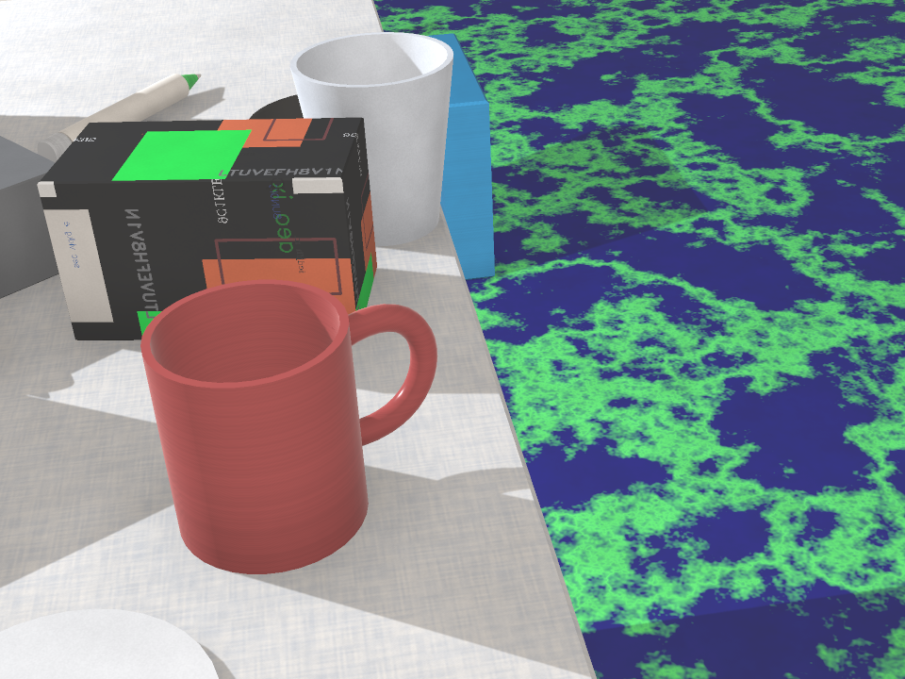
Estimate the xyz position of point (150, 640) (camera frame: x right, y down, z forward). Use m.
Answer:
(-0.094, 0.094, 0.382)

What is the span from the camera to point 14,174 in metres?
0.577

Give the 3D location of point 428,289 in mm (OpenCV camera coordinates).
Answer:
(-11, -23, 571)

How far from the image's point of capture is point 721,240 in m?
2.137

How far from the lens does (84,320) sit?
54.0cm

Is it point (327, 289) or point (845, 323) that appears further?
point (845, 323)

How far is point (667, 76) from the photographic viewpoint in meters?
2.835

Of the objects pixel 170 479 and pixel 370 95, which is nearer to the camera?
pixel 170 479

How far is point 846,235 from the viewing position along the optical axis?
2133mm

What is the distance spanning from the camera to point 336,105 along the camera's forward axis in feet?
1.849

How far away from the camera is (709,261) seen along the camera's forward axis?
2076 millimetres

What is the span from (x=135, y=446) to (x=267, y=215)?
0.108 metres

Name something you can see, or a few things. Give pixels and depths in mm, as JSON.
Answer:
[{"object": "marker", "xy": [123, 111], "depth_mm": 749}, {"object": "cup", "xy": [387, 117], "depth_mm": 565}]

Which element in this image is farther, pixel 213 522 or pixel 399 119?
pixel 399 119

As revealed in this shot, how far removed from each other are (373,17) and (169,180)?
1.539 feet

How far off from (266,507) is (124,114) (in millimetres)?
424

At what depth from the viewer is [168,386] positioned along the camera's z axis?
1.245 ft

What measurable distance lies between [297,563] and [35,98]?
1.700 feet
